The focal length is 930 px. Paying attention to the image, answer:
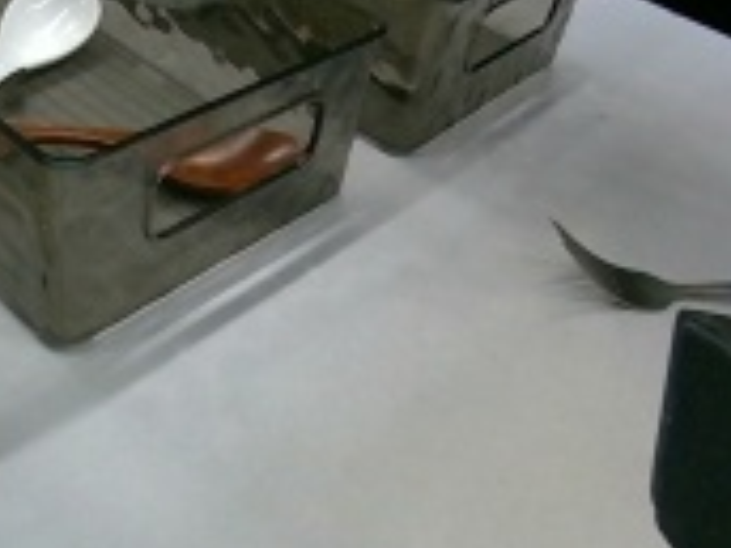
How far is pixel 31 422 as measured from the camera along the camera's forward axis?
0.886ft

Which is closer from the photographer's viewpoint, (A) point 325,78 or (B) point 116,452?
(B) point 116,452

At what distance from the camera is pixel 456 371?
328mm

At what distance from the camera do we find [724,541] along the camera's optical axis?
0.09m

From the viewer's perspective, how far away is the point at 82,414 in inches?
10.88

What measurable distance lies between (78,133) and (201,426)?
15.4 centimetres

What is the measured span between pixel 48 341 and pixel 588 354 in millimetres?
193

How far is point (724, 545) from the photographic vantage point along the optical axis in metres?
0.09

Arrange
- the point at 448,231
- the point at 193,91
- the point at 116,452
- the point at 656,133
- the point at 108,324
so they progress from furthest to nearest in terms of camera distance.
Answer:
the point at 656,133
the point at 193,91
the point at 448,231
the point at 108,324
the point at 116,452

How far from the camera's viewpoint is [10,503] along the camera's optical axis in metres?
0.25

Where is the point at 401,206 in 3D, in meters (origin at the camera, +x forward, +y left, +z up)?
(0.396, -0.014, 0.028)

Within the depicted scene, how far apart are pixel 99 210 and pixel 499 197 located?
20.1 cm

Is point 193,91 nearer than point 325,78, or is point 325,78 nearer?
point 325,78

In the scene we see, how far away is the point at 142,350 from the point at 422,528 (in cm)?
10.7

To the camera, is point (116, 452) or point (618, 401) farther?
point (618, 401)

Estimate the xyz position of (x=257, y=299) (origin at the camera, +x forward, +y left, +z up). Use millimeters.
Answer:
(333, 40, -9)

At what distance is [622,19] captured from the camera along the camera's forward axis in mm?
587

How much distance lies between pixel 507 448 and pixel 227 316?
0.10m

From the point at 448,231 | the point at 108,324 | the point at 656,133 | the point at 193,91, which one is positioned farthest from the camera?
the point at 656,133

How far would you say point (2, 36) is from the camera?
0.40m

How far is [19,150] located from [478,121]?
0.26 metres

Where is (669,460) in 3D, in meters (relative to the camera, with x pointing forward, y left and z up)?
(0.099, -0.031, -0.019)

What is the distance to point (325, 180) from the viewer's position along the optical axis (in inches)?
14.49
